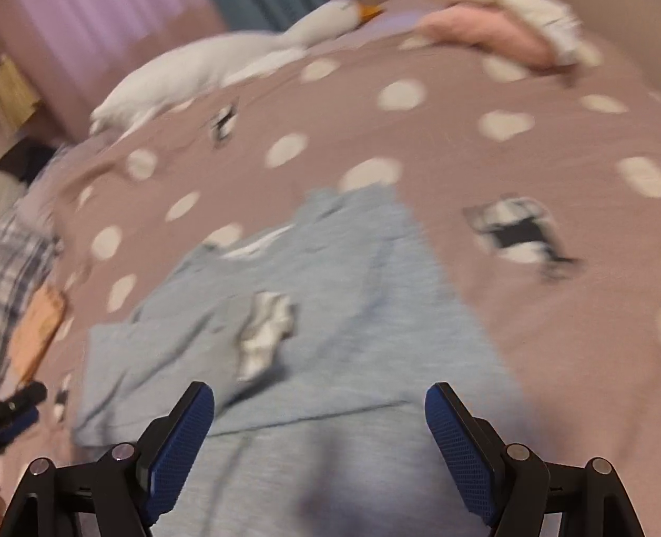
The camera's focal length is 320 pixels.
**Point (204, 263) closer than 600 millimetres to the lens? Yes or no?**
yes

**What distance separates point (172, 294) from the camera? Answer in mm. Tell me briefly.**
About 342 millimetres.

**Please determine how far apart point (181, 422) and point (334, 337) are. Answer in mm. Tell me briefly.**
~134 millimetres

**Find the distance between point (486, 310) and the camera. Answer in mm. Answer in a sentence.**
It's roughly 195 millimetres from the lens.

